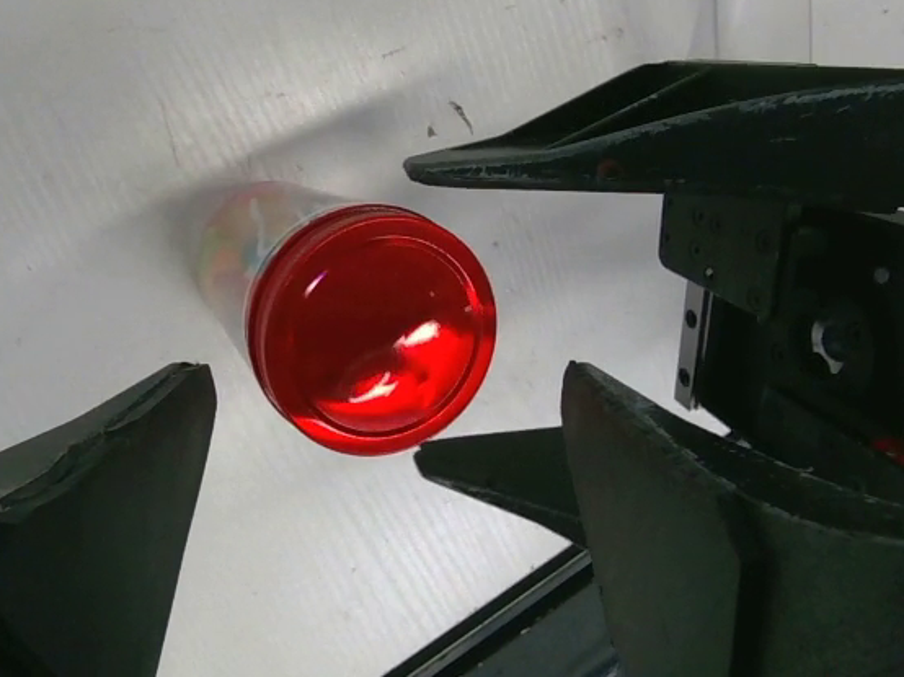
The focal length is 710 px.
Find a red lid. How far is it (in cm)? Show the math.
Location: (374, 310)
Opposite edges: (285, 415), (459, 241)
Size in pixels = √((459 - 285)² + (415 - 241)²) = 246 px
Real size ≈ 6.0 cm
Depth = focal length × real size / size in pixels = 710 × 6.0 / 246 = 17.3 cm
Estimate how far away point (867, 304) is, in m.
0.160
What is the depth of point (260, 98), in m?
0.274
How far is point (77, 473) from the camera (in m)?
0.087
